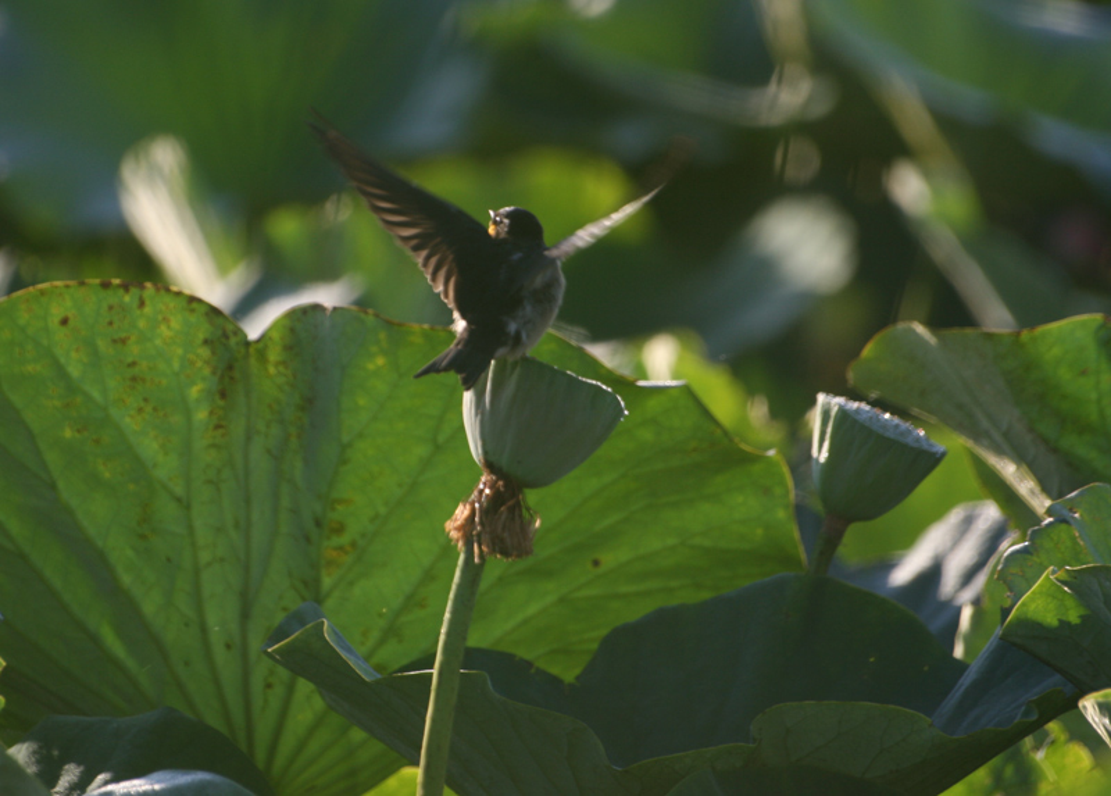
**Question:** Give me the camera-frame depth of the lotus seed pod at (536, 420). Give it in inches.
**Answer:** Its depth is about 35.9 inches.

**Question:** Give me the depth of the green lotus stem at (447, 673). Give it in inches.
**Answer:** Its depth is about 36.0 inches.

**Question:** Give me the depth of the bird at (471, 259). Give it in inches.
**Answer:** Its depth is about 39.5 inches.

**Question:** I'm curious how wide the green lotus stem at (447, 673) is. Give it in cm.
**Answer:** Roughly 1.3 centimetres.

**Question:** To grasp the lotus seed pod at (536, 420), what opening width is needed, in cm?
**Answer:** Just about 8.1 centimetres.

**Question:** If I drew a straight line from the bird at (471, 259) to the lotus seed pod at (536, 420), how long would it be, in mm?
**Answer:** It's about 133 millimetres.

